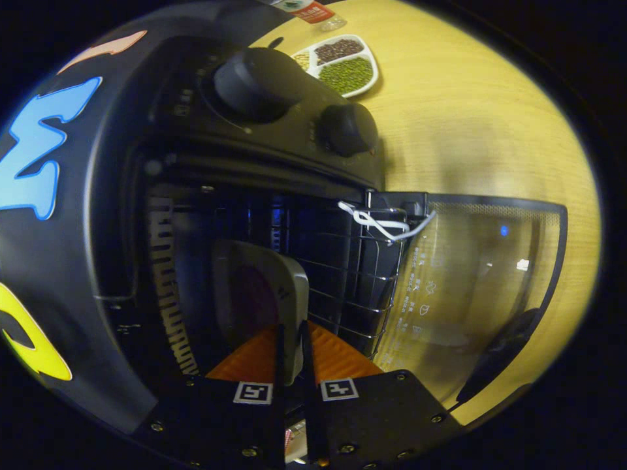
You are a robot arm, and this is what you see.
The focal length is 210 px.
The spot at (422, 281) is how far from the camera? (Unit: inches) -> 5.9 in
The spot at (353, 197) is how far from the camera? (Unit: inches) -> 5.5 in
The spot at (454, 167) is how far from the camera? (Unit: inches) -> 5.3 in
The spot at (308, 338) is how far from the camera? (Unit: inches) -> 4.0 in
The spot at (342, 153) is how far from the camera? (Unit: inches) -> 4.4 in
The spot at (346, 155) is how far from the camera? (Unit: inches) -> 4.5 in
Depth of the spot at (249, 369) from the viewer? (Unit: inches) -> 2.8 in
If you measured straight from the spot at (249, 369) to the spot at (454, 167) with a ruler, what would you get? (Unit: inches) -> 8.1 in
